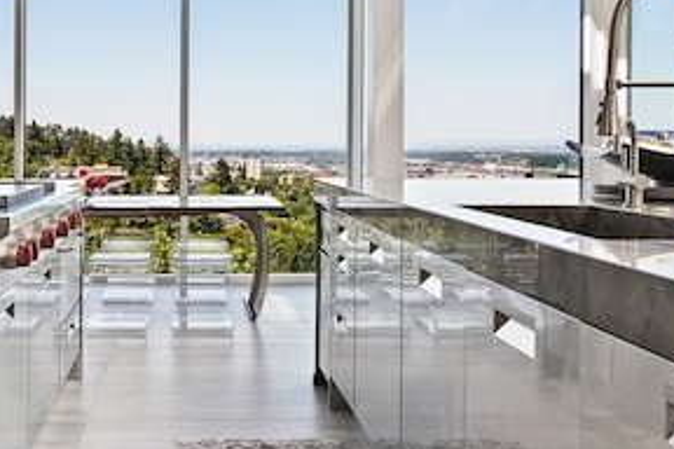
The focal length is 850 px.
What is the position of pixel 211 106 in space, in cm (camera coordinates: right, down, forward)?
(-93, -88, 619)

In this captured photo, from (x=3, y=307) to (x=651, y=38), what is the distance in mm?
4587

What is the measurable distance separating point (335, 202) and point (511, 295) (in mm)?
1908

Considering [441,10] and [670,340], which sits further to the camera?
[441,10]

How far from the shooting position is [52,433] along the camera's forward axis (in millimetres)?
2980

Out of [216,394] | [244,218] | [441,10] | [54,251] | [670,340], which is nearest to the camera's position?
[670,340]

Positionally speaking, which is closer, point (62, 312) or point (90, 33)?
point (62, 312)

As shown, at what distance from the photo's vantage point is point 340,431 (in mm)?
3161

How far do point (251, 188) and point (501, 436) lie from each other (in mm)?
4903

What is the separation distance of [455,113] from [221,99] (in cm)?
168

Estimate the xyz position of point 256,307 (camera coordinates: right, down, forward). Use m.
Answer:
(-0.50, 0.50, 5.18)

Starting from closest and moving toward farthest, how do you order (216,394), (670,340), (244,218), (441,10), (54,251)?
(670,340) < (54,251) < (216,394) < (244,218) < (441,10)

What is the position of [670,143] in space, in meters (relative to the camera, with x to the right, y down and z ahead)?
(0.85, -0.22, 2.34)

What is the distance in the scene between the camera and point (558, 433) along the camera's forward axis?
1.29m

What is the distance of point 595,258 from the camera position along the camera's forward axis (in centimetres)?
115

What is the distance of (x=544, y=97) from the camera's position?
6063 millimetres

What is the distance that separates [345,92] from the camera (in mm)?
6333

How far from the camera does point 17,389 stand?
225 cm

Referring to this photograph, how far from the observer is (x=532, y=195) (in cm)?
262

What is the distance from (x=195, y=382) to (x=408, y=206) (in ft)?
6.47

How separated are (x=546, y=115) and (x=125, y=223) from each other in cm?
302

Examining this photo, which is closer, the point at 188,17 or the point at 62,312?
the point at 62,312

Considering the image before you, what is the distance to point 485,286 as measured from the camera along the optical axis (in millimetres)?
1580
